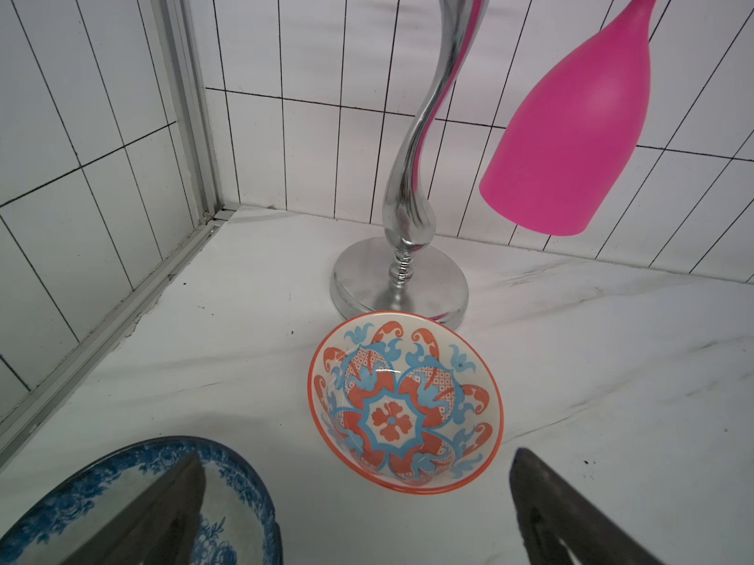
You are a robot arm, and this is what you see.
Can you tell me the distance from the gripper's fingers to the orange-and-blue patterned bowl at pixel (406,400) in cm? Leave out the unit. Answer: 15.6
find the forward offset of the blue-patterned plate at pixel (103,504) from the fingertips along the tool axis
Report lengths in cm. Leave out the unit. Answer: 2.8
How do I reposition the tool tip sideways and up or down so it's aimed at the blue-patterned plate at pixel (103,504) in cm? Leave out the unit. Count right and up as positive. Answer: [-11.5, -6.8]
